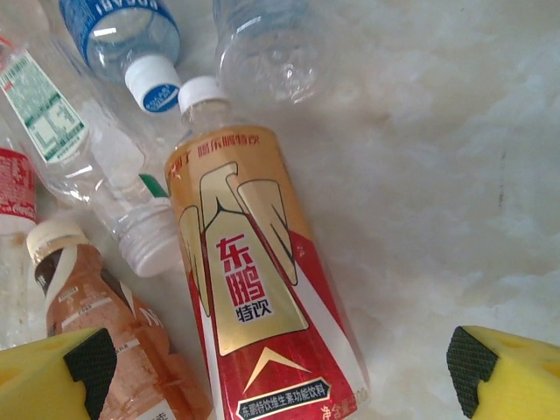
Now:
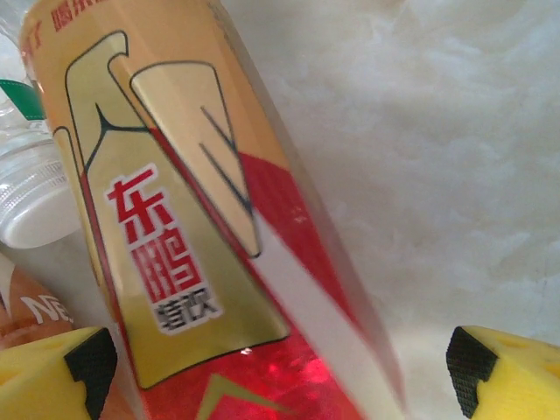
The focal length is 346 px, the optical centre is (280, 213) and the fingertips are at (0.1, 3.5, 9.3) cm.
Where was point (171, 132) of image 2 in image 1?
[256, 216]
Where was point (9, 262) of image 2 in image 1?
[128, 288]
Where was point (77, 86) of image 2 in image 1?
[206, 186]
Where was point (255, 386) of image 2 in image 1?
[288, 355]
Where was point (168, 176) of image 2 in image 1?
[252, 239]
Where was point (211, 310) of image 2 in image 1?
[268, 311]
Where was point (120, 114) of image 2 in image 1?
[229, 204]
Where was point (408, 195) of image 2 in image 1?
[395, 245]
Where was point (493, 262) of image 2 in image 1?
[458, 294]
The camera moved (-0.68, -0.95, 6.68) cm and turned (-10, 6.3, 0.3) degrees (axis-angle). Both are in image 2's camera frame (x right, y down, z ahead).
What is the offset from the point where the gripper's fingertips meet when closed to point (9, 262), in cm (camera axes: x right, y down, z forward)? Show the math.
Match in image 1: (128, 288)
Lens distortion: small
Corrected for the turn = (128, 288) rotated by (10, -6.3, -0.3) degrees = (85, 230)
Disparity in x = 85 - 9 = 76 px
Pixels from centre = 85 - 280 = -195 px
Depth = (focal length * move right - pixels from centre * move ahead) / disparity = (346 * (-0.68) - (-195) * 6.68) / 76 = (-235.28 - (-1302.6)) / 76 = 1067.32 / 76 = 14.0 cm
Right of the camera: about -11.2 cm
Down from the camera: about 2.0 cm
From the fingertips = (right, down, depth) - fingertips = (-11.2, 2.0, 14.0) - (0.1, 3.5, 9.3) = (-11.3, -1.5, 4.7) cm
Between the fingers? no
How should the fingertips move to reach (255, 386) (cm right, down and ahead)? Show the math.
Match in image 1: (288, 355)
Lens distortion: small
Corrected for the turn = (288, 355) rotated by (10, -6.3, -0.3) degrees = (251, 289)
Disparity in y = 289 - 386 = -97 px
Pixels from centre = 289 - 213 = 76 px
Depth = (focal length * move down - pixels from centre * move ahead) / disparity = (346 * (-0.95) - 76 * 6.68) / (-97) = (-328.7 - 507.68) / (-97) = -836.38 / (-97) = 8.6 cm
Right of the camera = (x - centre x) * depth / focal length = (255 - 280) * 8.6 / 346 = -0.6 cm
Down from the camera = (y - centre y) * depth / focal length = (386 - 213) * 8.6 / 346 = 4.3 cm
From the fingertips = (right, down, depth) - fingertips = (-0.6, 4.3, 8.6) - (0.1, 3.5, 9.3) = (-0.7, 0.8, -0.7) cm
Between the fingers? yes
